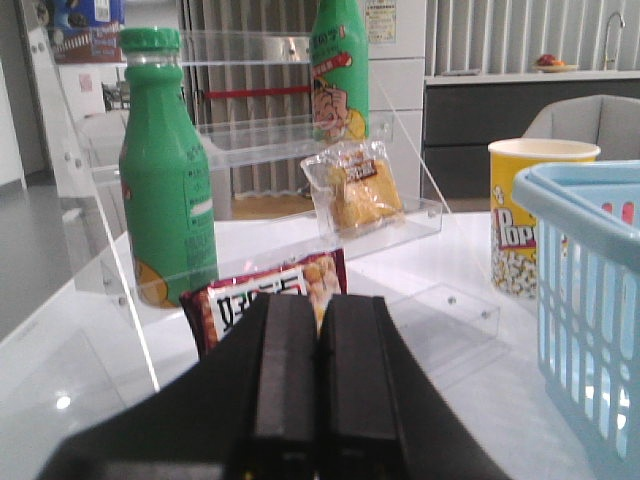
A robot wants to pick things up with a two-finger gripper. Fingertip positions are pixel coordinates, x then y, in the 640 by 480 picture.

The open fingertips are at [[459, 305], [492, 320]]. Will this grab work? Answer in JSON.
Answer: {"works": false, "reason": "finger_hits_object"}

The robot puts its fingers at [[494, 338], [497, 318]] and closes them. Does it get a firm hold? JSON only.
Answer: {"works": true}

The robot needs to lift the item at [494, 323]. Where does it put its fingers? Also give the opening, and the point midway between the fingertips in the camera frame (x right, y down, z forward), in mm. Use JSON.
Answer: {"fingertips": [[461, 319], [521, 333]], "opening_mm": 61, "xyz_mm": [180, 116, 525]}

